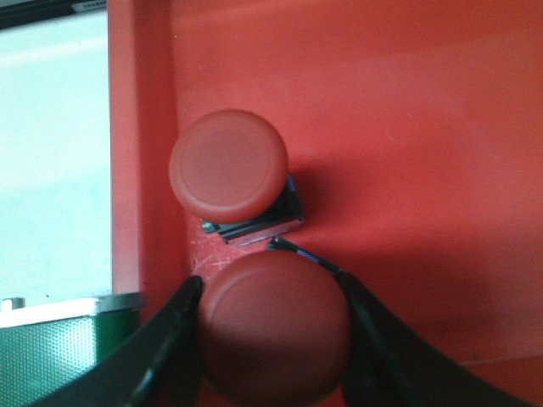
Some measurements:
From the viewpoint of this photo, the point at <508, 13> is 22.1 cm away.
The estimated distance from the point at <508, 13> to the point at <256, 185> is 18.2 cm.
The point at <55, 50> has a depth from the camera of 25.5 cm.
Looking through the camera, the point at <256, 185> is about 13.3 cm away.
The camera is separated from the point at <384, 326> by 8.5 cm.
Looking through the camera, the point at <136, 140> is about 18.9 cm away.
